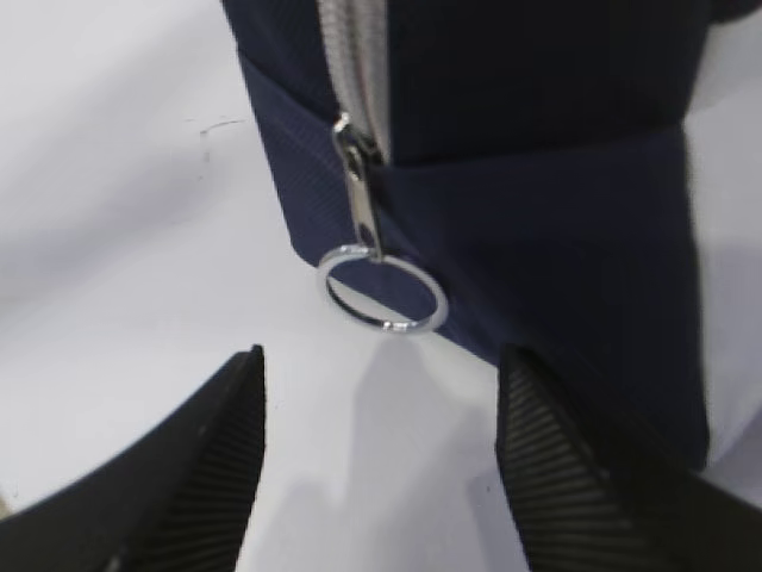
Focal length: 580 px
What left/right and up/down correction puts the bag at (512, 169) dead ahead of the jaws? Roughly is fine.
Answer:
right 2 cm, up 5 cm
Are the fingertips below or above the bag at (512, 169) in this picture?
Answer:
below
